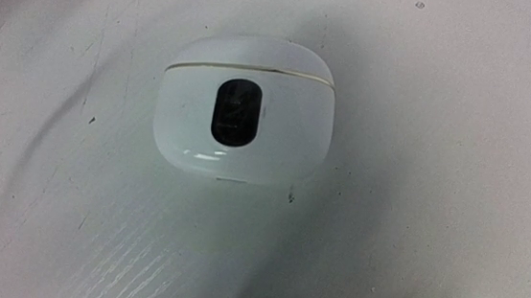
- To pick up the white case, how wide is it across?
- 2.0 in
- What's the range from the camera to the white case?
- 3.4 in
